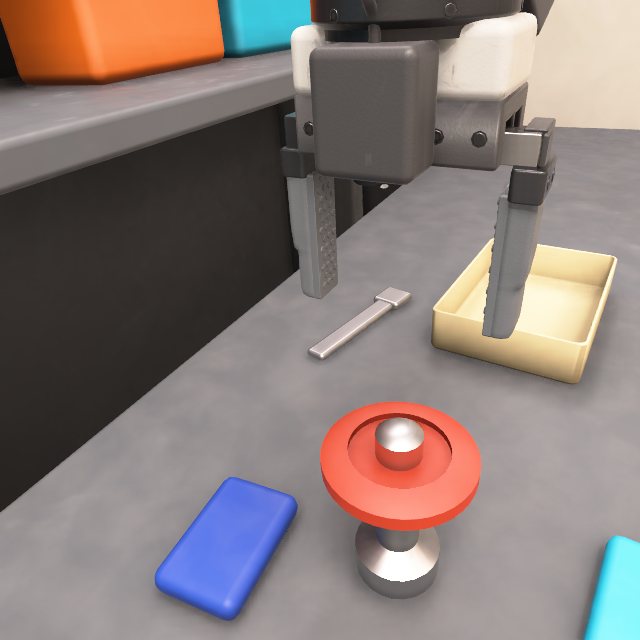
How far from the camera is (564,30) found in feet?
7.298

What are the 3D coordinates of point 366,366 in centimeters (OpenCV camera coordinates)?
(4.5, 4.5, 51.1)

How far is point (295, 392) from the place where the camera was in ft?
1.587

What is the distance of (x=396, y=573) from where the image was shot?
0.304 meters

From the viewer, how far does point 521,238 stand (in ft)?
0.564

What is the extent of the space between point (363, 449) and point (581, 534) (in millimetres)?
169

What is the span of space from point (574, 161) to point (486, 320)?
1.031 metres

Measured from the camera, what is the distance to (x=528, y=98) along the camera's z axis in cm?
241.1

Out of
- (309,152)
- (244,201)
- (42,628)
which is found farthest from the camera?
(244,201)

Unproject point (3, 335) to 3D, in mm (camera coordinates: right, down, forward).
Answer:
(-474, 23, 783)

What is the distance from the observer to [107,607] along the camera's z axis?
31.8cm

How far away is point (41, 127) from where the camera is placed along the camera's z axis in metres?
0.329

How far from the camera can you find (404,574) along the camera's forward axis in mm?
303

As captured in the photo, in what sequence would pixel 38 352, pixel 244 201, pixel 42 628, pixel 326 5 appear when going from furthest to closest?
pixel 244 201, pixel 38 352, pixel 42 628, pixel 326 5

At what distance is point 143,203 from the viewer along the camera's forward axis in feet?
3.184

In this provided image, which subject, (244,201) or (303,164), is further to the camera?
(244,201)

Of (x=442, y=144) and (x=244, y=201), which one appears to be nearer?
(x=442, y=144)

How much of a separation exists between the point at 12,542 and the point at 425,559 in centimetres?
28.1

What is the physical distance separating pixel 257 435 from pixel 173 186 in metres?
0.730

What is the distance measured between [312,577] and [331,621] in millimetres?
30

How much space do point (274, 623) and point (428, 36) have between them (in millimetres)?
306

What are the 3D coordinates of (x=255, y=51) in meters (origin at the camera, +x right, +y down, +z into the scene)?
(-0.087, -0.362, 0.706)

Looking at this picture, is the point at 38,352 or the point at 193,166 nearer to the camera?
the point at 38,352
